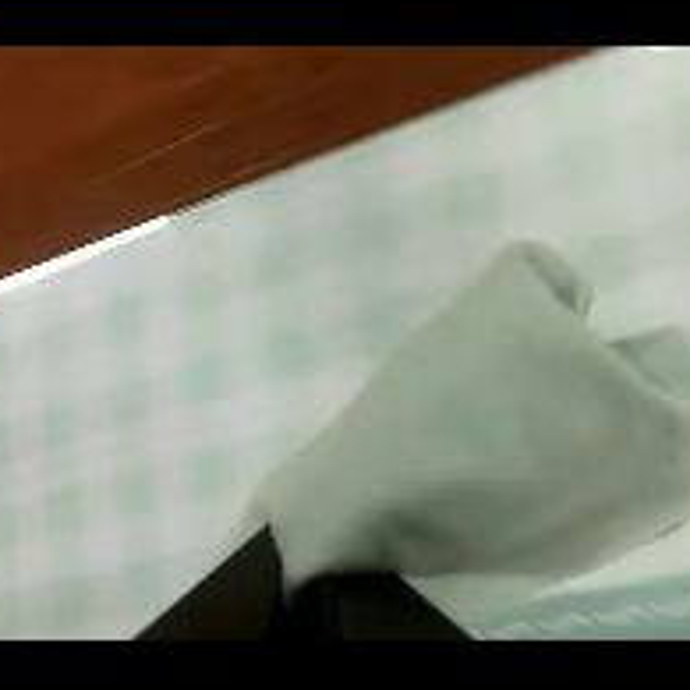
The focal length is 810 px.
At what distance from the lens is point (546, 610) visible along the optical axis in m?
0.538

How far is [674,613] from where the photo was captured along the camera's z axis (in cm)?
51.2

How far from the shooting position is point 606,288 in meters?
0.579

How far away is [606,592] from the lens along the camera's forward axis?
52.8cm

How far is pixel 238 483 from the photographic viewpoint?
2.125ft

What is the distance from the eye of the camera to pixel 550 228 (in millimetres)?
602

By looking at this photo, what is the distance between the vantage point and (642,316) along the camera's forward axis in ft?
1.858

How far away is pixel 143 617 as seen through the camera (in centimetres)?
65.3
